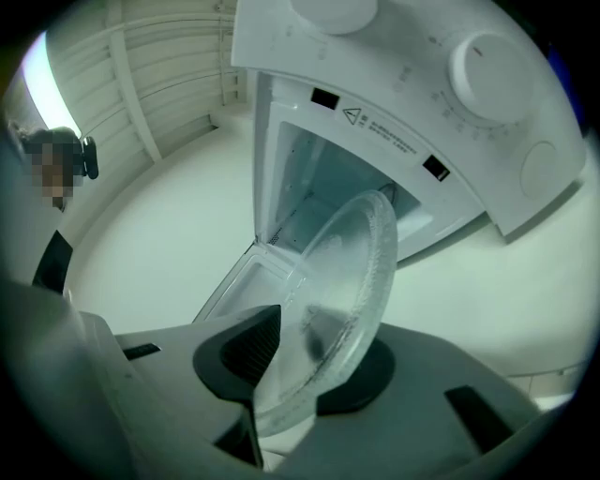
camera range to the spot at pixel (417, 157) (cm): 8.2
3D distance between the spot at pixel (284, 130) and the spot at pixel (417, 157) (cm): 12.9
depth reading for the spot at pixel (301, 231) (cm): 41.1
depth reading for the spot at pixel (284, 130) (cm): 13.0
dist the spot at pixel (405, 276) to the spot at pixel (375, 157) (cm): 16.7
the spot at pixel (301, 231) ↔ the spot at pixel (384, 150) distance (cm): 32.8
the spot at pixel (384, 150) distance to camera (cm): 9.3
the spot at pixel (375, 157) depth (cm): 10.1
